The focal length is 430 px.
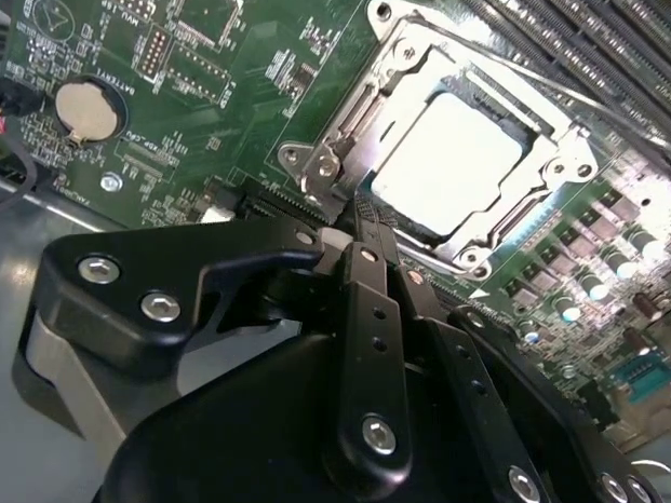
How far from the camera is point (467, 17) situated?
0.430 feet

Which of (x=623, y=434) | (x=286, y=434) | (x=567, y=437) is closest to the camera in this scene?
(x=286, y=434)

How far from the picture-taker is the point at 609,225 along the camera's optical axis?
0.16m

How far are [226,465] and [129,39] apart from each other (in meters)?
0.14

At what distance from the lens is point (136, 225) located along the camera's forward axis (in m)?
0.17

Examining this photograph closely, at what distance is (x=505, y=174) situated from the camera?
0.15 meters

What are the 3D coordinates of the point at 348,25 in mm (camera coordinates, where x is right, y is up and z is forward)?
(4, 71, 133)

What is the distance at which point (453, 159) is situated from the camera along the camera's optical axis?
149mm

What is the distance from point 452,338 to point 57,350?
0.252ft

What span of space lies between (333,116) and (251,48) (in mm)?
34

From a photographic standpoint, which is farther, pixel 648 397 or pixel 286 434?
pixel 648 397

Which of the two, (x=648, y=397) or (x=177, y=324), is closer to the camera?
(x=177, y=324)

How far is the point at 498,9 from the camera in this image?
129 mm

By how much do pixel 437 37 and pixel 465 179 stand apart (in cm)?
4.9

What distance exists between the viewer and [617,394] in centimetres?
22.0

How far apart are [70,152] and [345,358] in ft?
0.46

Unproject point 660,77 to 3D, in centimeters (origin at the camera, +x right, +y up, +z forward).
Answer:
(10.7, 5.7, 13.9)

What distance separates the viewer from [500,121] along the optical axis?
146mm

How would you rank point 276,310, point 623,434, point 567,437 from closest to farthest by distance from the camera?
point 567,437 → point 276,310 → point 623,434

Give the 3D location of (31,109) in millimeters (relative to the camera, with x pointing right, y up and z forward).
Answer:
(-102, 48, 142)

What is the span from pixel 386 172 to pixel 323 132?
0.03m

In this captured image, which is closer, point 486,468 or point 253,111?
point 486,468

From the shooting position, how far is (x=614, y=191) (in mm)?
163
